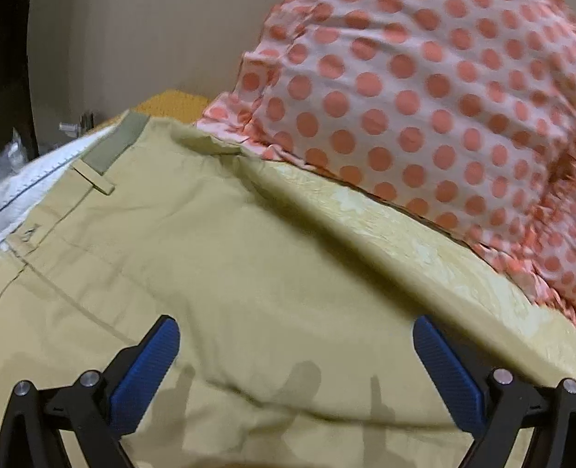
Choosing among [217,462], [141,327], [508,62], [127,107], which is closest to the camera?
[217,462]

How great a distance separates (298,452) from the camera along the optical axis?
0.411 ft

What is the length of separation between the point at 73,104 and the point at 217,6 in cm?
44.9

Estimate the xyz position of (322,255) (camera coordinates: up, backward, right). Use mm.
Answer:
(-17, -225, 27)

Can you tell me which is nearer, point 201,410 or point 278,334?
point 201,410

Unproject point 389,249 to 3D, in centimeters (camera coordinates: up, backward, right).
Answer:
(-1.5, -27.2, 10.2)

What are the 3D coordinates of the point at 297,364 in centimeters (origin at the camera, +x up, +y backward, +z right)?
(-7.5, -15.2, 0.5)

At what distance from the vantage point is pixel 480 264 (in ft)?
1.007

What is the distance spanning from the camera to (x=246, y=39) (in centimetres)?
37.1

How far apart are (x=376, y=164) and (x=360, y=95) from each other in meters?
0.080

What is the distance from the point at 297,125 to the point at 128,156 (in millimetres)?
187

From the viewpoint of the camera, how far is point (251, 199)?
25.0cm

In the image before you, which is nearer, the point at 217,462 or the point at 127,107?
the point at 217,462

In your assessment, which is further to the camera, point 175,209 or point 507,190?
point 507,190

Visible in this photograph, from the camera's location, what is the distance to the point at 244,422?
127 mm

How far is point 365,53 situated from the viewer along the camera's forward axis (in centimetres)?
25.2

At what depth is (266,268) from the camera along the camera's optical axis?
200mm

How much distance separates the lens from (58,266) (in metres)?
0.144

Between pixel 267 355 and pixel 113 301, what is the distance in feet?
0.326

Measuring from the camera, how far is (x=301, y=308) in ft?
0.599

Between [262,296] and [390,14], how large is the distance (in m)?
0.312

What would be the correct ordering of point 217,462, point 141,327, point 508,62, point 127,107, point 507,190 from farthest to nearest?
point 127,107
point 507,190
point 508,62
point 141,327
point 217,462

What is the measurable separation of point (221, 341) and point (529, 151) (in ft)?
1.314
